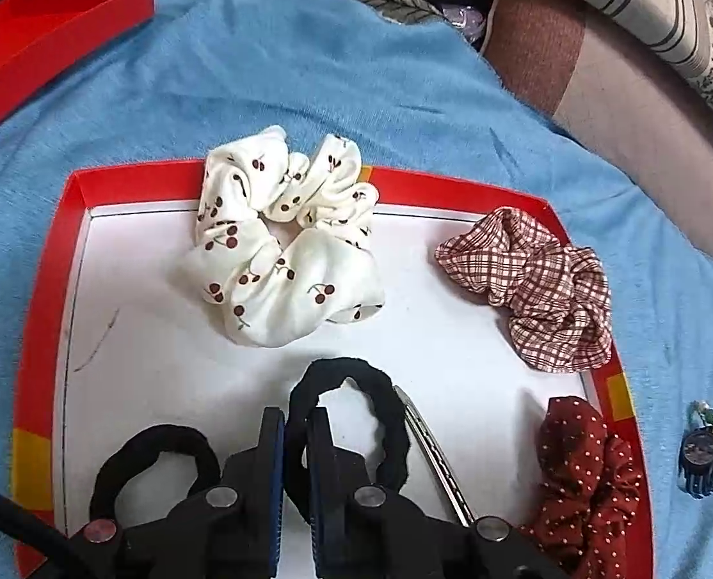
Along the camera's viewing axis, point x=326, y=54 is 0.300 meters out.
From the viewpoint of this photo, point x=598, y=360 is 0.175 meters away.
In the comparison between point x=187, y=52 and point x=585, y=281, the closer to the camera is point x=585, y=281.
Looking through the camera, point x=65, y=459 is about 0.099 meters away.
